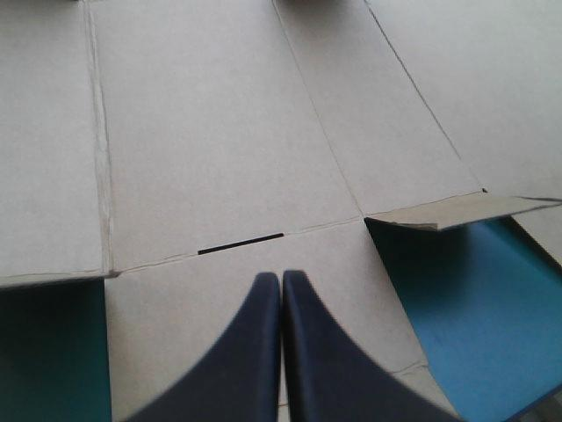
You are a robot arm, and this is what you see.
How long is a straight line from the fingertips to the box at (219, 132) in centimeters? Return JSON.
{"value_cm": 26.4}

